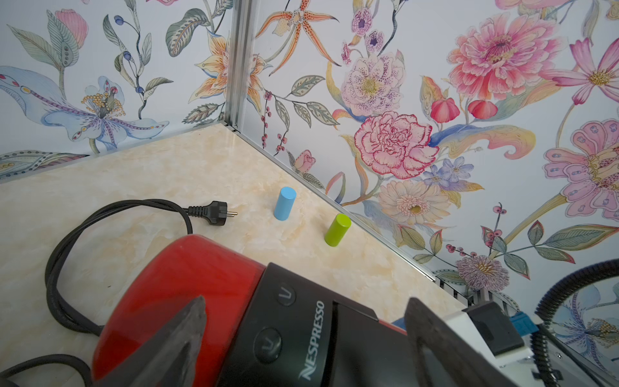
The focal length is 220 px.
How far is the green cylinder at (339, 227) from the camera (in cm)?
40.1
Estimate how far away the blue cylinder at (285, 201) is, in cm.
39.5
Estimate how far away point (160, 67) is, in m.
0.420
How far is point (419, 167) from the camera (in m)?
0.436
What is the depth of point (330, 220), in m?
0.458
